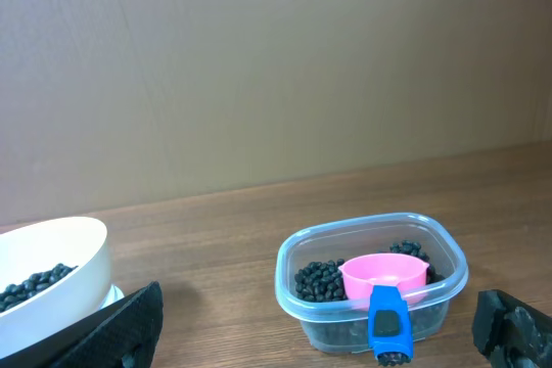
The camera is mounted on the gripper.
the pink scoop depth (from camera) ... 30.9 cm
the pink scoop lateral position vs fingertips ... right 6.6 cm
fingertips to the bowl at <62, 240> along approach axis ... 23.2 cm
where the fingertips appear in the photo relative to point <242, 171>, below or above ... below
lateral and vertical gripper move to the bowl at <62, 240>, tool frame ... left 29.2 cm; down 13.9 cm
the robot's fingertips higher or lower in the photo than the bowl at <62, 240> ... lower
